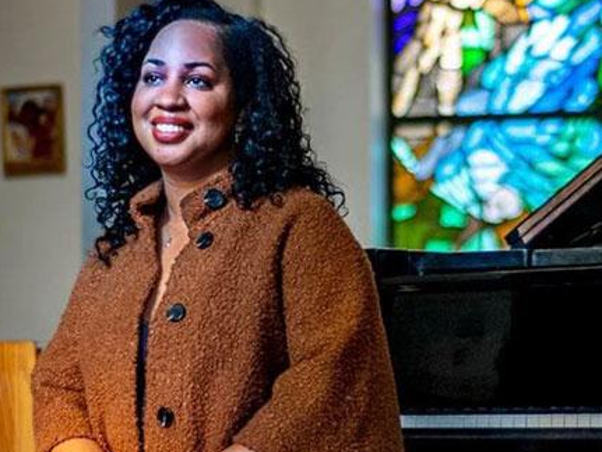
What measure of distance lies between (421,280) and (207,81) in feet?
4.33

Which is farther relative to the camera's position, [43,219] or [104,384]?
[43,219]

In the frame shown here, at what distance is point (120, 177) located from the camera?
266cm

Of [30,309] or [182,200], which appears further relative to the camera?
[30,309]

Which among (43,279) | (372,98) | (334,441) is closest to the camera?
(334,441)

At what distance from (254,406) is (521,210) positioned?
802 centimetres

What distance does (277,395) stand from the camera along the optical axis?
238 cm

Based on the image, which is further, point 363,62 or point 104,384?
point 363,62

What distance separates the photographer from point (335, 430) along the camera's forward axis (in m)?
2.39

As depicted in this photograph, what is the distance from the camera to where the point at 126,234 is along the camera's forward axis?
2620mm

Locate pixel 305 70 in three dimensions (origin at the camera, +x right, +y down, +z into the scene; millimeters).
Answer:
(23, -833, 10465)

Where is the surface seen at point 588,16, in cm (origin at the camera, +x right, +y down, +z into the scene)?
(155, -113, 1042)

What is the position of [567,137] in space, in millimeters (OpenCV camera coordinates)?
(1428, -471, 10376)

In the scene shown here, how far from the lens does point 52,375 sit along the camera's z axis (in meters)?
2.59

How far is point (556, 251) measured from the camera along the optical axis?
3.70 meters

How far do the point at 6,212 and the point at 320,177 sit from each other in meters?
6.38

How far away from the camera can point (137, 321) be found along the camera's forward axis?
248 cm

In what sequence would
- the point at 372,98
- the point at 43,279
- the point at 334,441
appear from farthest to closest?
the point at 372,98, the point at 43,279, the point at 334,441

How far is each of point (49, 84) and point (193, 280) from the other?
6310 mm

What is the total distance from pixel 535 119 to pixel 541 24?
529 millimetres

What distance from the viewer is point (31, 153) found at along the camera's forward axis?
8807 millimetres

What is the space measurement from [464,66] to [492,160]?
0.56 meters

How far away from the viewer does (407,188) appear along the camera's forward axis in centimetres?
1060
